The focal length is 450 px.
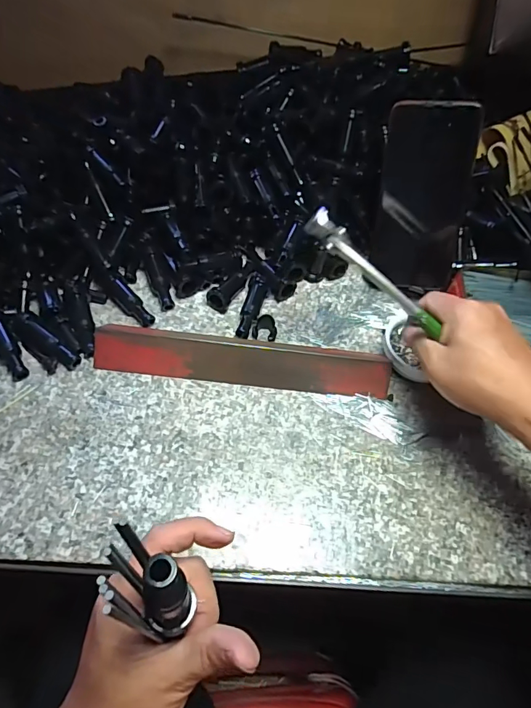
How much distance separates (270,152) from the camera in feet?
1.62

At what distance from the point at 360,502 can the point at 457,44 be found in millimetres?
585

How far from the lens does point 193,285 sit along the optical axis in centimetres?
45.2

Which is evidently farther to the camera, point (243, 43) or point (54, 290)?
point (243, 43)

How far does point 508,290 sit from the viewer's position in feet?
1.48

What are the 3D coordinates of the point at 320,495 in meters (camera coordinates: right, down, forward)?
(0.043, 0.111, 0.353)

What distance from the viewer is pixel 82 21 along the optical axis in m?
0.60

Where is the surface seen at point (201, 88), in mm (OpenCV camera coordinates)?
(-83, -340, 578)

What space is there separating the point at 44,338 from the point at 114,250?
0.379ft

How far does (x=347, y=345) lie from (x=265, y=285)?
0.330 feet

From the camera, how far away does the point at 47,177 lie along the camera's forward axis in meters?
0.47

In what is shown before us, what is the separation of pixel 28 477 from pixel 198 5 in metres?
0.60

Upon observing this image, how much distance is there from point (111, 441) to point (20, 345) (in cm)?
13.0

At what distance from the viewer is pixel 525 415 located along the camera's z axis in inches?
11.06

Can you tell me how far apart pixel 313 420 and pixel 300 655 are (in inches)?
29.05

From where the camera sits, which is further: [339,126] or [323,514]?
[339,126]

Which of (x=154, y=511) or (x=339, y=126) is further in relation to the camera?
(x=339, y=126)

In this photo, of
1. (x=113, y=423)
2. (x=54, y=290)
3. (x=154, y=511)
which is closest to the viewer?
(x=154, y=511)

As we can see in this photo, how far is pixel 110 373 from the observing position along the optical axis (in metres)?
0.40

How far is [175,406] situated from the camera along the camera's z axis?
15.21 inches

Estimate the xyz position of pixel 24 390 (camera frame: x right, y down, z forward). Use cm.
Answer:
(-20.5, 3.1, 38.2)

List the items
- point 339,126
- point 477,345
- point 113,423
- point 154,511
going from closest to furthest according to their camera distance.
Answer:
point 477,345 < point 154,511 < point 113,423 < point 339,126

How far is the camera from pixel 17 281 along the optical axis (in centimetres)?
42.5
